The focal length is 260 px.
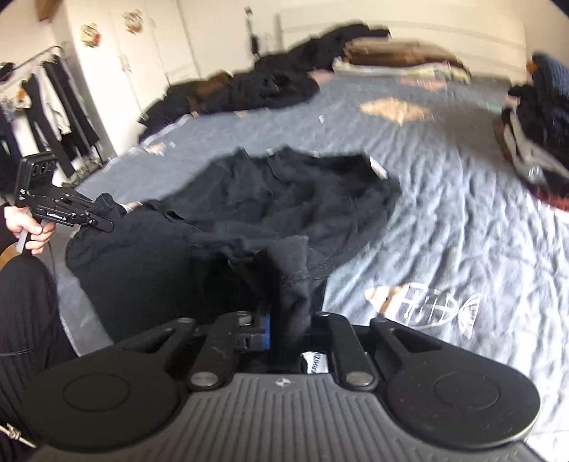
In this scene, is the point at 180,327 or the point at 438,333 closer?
the point at 180,327

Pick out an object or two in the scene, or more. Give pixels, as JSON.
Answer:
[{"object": "dark-trousered leg", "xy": [25, 320]}, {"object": "clothes rail", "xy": [46, 103]}]

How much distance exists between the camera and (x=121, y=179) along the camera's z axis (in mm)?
687

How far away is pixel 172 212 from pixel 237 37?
2.29 m

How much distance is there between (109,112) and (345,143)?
2.16m

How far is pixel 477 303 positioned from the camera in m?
0.23

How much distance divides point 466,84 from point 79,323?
167.4cm

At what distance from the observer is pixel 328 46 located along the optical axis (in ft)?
3.81

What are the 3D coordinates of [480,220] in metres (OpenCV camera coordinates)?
(0.295, -0.028, 0.311)

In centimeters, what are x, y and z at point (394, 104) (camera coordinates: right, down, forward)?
(37.7, -44.9, 74.5)

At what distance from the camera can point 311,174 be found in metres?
0.46

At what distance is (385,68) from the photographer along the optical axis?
109.4cm

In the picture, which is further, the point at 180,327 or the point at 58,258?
the point at 58,258

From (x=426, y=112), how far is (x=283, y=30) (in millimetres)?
1584

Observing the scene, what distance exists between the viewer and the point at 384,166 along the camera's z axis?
47.1 cm

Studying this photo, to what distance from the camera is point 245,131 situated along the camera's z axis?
0.73 meters

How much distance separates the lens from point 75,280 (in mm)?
390
